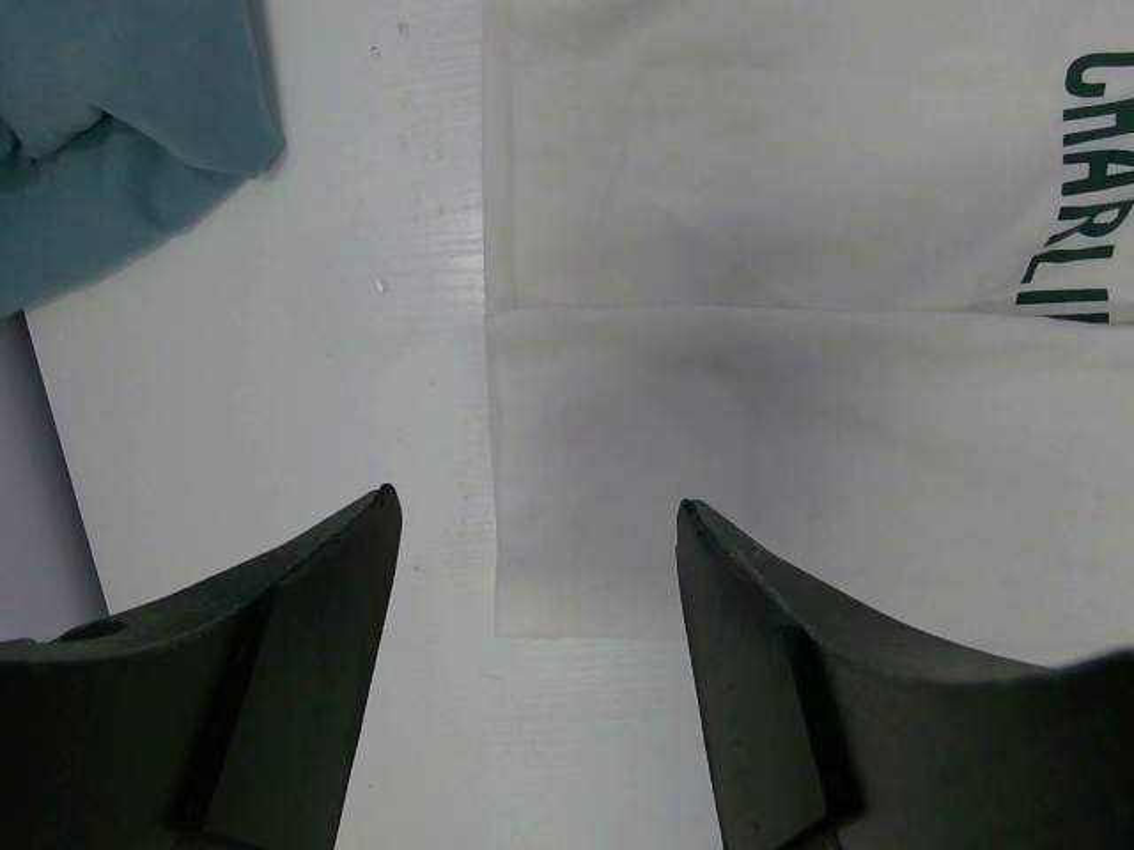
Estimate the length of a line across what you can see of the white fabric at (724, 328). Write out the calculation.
Real size ≈ 21.8 cm
Edges: (488, 328), (1118, 328)
Apparent size = 1118 - 488 = 630 px
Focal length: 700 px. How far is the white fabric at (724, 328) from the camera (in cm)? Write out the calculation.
Distance = focal length × real size / apparent size = 700 × 21.8 / 630 = 24.2 cm
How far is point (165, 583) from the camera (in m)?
0.306
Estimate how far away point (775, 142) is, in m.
0.234
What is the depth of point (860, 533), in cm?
26.1
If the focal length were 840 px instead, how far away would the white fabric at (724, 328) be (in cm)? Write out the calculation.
Distance = focal length × real size / apparent size = 840 × 21.8 / 630 = 29.1 cm
